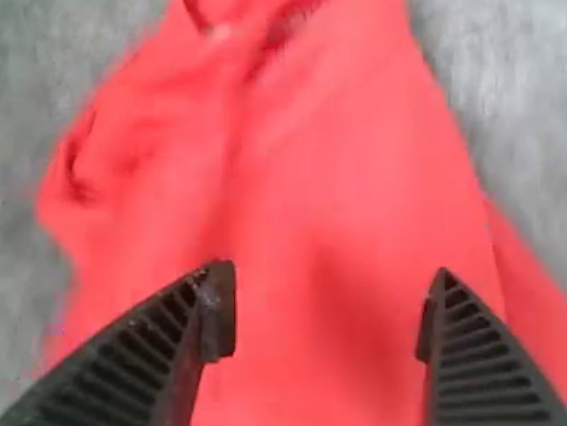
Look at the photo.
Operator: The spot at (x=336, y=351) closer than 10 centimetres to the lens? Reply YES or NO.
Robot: NO
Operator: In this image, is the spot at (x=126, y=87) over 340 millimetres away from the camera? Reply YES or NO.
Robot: NO
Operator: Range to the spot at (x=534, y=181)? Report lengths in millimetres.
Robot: around 215 millimetres
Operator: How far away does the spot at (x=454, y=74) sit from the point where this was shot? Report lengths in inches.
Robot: around 8.1 inches
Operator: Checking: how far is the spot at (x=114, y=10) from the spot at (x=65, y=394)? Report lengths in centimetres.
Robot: around 13.0 centimetres
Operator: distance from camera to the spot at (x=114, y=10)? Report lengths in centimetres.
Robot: around 18.7 centimetres
